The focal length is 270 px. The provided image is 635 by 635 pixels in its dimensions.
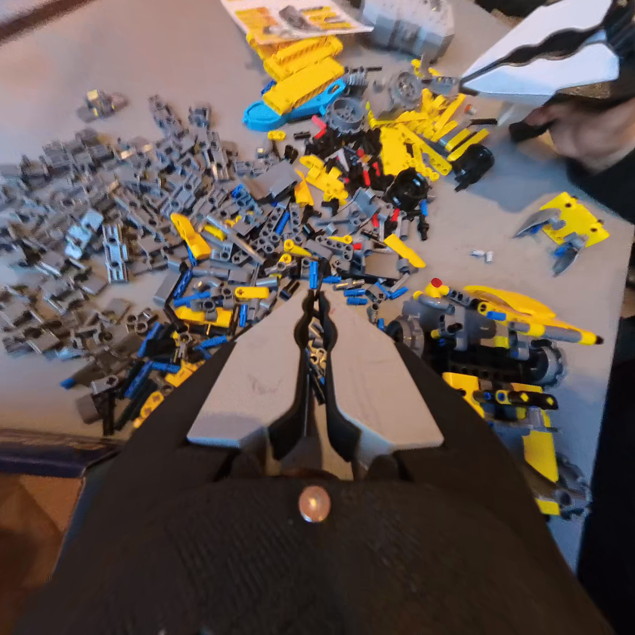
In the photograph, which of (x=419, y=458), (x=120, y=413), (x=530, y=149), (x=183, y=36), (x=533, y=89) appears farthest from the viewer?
(x=530, y=149)

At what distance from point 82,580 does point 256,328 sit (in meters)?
0.07

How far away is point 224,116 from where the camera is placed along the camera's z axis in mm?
238

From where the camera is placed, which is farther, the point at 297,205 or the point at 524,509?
the point at 297,205

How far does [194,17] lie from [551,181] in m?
0.41

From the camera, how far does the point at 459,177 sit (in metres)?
0.27

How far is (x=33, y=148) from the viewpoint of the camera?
0.20m

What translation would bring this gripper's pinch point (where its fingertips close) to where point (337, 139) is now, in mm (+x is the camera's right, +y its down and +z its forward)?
(18, -150, 94)

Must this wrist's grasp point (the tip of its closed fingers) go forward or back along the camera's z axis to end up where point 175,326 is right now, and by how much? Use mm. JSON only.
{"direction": "forward", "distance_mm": 19}

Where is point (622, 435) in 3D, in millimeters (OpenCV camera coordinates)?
(322, 124, 281)

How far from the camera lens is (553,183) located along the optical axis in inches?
11.85

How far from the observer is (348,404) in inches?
2.88

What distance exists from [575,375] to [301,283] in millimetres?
252

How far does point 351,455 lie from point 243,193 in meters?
0.21

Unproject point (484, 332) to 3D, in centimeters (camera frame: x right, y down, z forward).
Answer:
(14.2, 1.3, 22.6)

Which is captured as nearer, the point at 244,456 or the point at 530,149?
the point at 244,456

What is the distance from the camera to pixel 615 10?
7.47 inches

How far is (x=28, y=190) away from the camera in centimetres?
18.0

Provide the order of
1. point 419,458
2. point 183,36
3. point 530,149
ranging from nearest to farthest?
point 419,458
point 183,36
point 530,149

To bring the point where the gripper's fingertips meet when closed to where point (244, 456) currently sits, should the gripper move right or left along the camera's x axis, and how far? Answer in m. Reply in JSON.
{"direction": "left", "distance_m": 0.016}

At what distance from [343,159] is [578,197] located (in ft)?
0.92

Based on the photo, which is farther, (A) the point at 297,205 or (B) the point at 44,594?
(A) the point at 297,205

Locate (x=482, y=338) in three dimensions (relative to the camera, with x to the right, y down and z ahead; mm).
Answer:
(138, 17, 224)

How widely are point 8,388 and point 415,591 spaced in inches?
8.68

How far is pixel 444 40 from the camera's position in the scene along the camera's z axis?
0.959 ft

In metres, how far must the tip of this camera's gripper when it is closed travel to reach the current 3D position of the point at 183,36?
0.30

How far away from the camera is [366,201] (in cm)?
21.9
